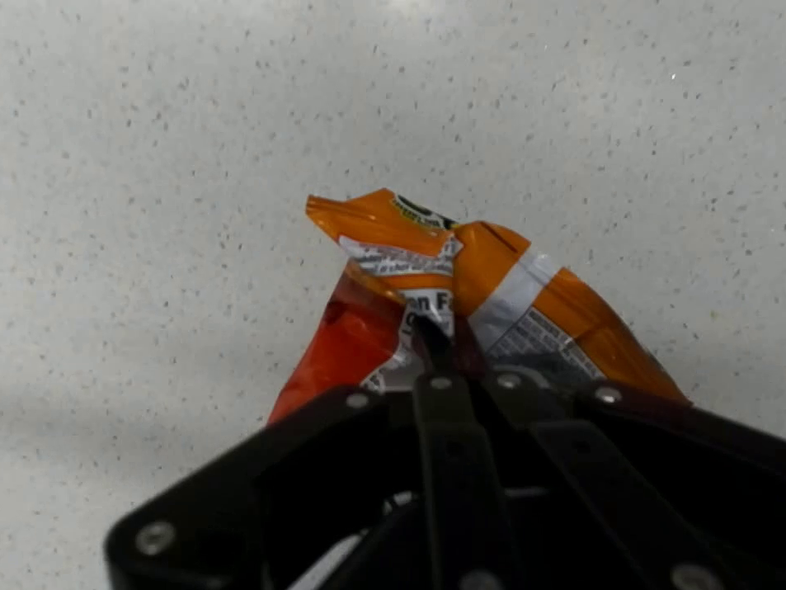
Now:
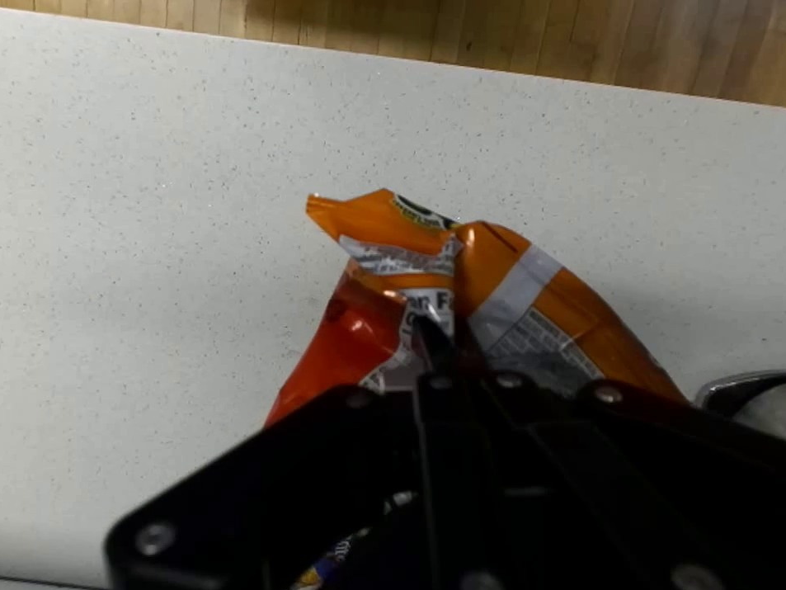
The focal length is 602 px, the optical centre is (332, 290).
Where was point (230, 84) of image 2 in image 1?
out of view
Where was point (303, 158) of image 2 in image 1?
[329, 80]
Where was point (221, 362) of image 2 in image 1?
[125, 477]
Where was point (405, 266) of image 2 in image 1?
moved
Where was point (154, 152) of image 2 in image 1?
[17, 36]
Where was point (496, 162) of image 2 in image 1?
[711, 124]
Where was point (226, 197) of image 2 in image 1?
[162, 147]
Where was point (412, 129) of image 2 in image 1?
[556, 41]
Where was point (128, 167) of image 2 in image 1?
out of view
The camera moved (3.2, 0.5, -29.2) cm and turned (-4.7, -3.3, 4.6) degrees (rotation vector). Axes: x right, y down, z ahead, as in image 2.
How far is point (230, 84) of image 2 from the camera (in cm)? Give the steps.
Same point in image 1: out of view, so can't triangulate
Estimated depth: about 53.3 cm
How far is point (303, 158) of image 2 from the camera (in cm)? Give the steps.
Same point in image 1: (329, 80)
Lens distortion: small
Corrected for the turn = (329, 80) rotated by (4.7, 3.3, -4.6) degrees = (345, 22)
Disparity in y = 22 - 158 = -136 px
Pixels from centre = 22 - 290 = -268 px
Depth = (focal length * move down - pixels from centre * move ahead) / disparity = (602 * 0.5 - (-268) * (-29.2)) / (-136) = (301 - 7825.6) / (-136) = -7524.6 / (-136) = 55.3 cm
